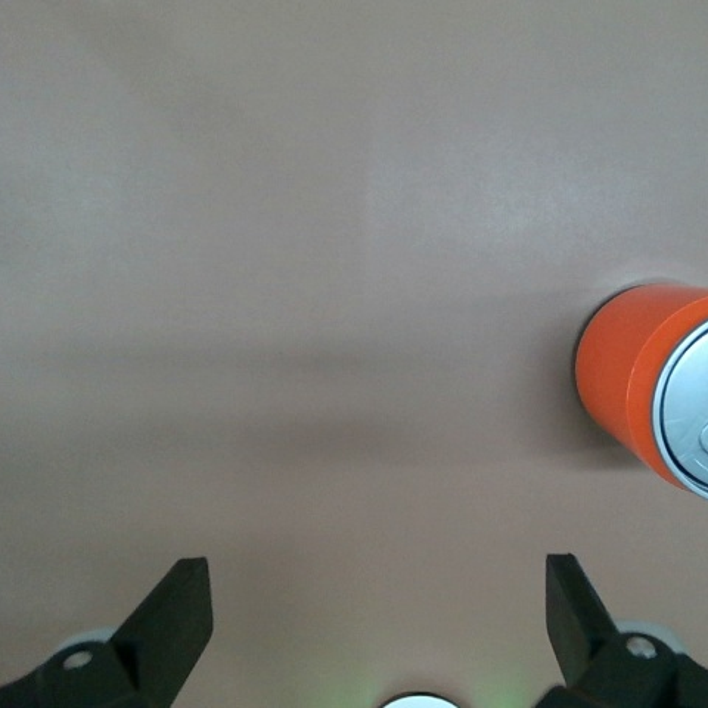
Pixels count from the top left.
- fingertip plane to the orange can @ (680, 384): 280 millimetres.
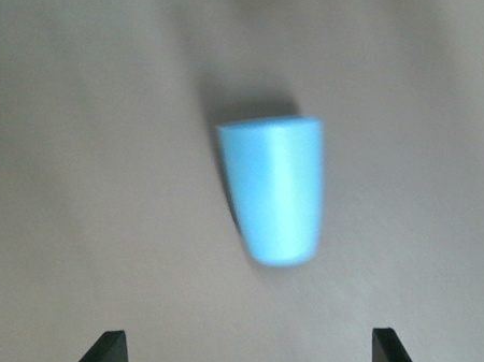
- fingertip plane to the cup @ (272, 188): 146 millimetres.
